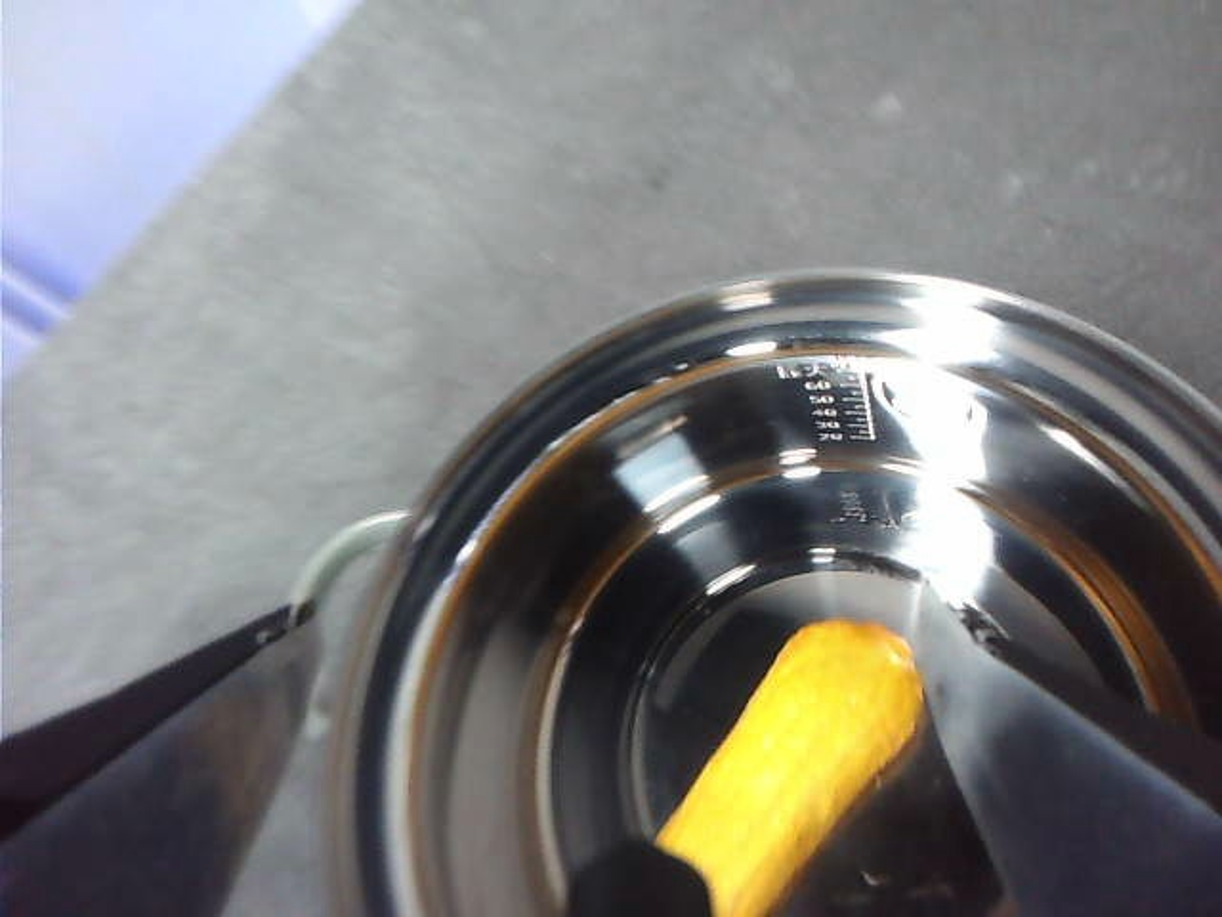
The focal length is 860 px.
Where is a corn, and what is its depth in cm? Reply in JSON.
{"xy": [810, 757], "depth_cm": 23.3}
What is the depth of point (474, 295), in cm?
46.8
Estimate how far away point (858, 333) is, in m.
0.235
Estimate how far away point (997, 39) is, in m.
0.429
